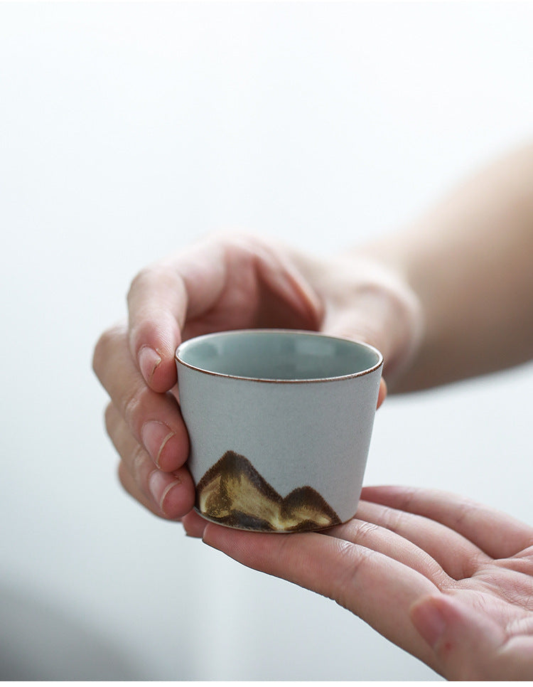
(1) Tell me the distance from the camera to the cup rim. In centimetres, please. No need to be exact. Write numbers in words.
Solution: thirty-four centimetres
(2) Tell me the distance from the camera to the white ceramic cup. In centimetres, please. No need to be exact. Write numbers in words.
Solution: thirty-five centimetres
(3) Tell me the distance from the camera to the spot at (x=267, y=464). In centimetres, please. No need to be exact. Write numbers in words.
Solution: thirty-five centimetres
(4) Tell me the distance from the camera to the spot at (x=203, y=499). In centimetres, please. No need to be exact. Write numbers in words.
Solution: thirty-seven centimetres
